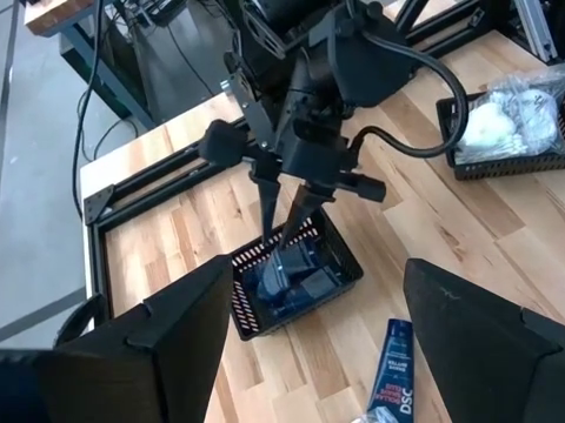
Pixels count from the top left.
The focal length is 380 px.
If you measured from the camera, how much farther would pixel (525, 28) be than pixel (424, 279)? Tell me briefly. Close to 0.472 m.
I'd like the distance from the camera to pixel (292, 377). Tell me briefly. About 0.439 m from the camera.
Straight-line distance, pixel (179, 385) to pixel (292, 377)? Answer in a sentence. My estimate is 0.406 m.
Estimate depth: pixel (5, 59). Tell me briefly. About 3.474 m from the camera.
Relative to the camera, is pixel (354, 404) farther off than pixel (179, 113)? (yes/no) No
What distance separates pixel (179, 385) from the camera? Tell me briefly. Roughly 0.067 m from the viewpoint.
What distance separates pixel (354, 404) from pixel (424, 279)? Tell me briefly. ~0.371 m
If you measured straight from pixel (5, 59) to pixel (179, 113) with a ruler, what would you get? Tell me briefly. Best guess: 2.575 m.
